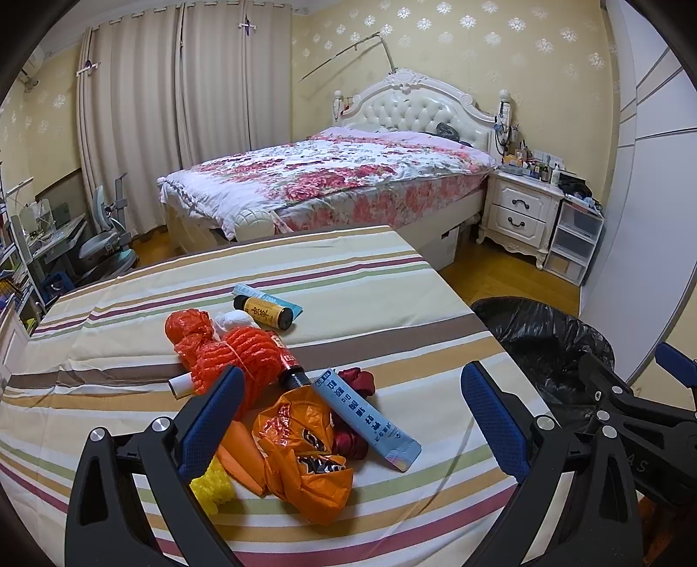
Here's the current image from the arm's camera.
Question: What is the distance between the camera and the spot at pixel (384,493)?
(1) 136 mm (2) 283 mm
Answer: (1)

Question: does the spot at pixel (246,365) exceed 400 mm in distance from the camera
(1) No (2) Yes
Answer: (1)

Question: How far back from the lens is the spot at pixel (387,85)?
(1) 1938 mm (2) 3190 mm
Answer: (1)

